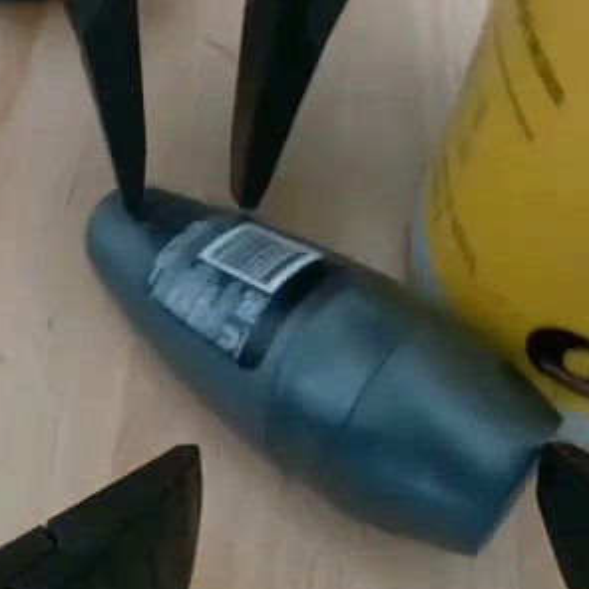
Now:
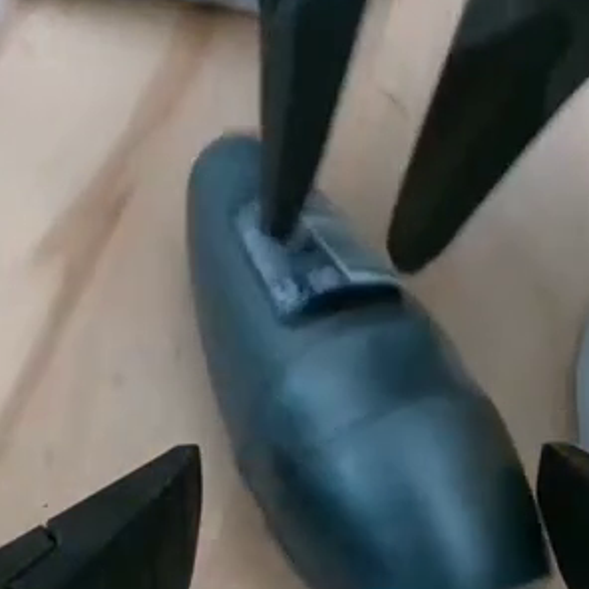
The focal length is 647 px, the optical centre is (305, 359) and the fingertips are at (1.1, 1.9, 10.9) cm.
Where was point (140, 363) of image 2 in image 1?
[19, 340]
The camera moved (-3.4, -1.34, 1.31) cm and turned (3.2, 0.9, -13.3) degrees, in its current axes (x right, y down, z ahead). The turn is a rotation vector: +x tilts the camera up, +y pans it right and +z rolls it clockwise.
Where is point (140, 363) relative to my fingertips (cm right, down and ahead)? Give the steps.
In image 1: (19, 340)
Lens distortion: small
With the camera's turn undone = (19, 340) rotated by (-3.2, -0.9, 13.3) degrees = (16, 309)
Parallax in x = 16 - 140 = -124 px
Pixels from centre = 16 - 305 = -289 px
Depth = (focal length · move right - pixels from centre · move ahead) / parallax = (647 · (-3.4) - (-289) · 1.31) / (-124) = (-2199.8 - (-378.59)) / (-124) = -1821.21 / (-124) = 14.7 cm
Right of the camera = (x - centre x) · depth / focal length = (140 - 305) · 14.7 / 647 = -3.7 cm
Down from the camera = (y - centre y) · depth / focal length = (363 - 359) · 14.7 / 647 = 0.1 cm
From the fingertips = (right, down, depth) - fingertips = (-3.7, 0.1, 14.7) - (1.1, 1.9, 10.9) = (-4.8, -1.8, 3.8) cm
Between the fingers? no
